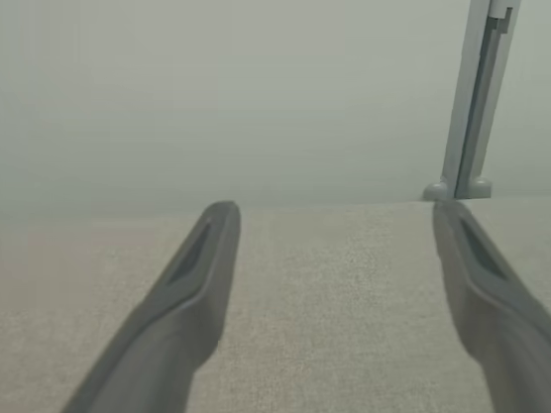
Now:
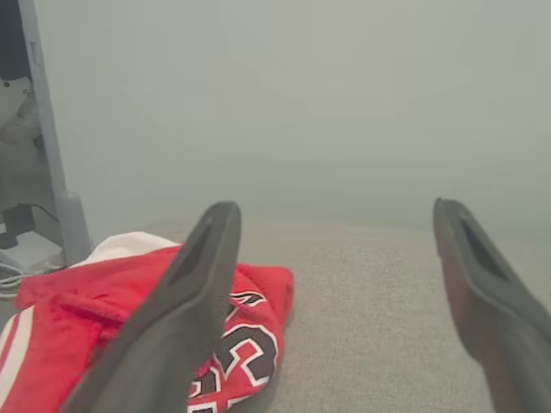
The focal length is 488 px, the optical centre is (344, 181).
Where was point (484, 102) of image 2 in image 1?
[271, 45]
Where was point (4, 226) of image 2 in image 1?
out of view
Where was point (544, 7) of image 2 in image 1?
out of view
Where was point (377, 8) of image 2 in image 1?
out of view
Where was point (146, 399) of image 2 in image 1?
on the gripper
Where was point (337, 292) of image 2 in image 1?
[33, 342]
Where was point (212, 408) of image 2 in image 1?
out of view
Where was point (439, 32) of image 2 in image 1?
out of view
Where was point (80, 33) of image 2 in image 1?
out of view
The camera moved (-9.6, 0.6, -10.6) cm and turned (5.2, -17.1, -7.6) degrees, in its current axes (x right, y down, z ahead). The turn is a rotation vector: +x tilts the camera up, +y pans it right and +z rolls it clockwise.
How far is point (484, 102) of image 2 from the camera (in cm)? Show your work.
Same point in image 1: (271, 45)
Lens distortion: small
Corrected for the turn = (271, 45) rotated by (-5.2, 17.1, 7.6) degrees = (433, 93)
Shift in x = 433 - 484 = -51 px
Pixels from centre = 433 - 344 = 89 px
Depth = (focal length * move right - pixels from centre * move ahead) / shift = (488 * (-9.6) - 89 * (-10.6)) / (-51) = (-4684.8 - (-943.4)) / (-51) = -3741.4 / (-51) = 73.4 cm
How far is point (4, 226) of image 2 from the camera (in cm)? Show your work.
Same point in image 1: out of view, so can't triangulate
Depth: about 122.0 cm
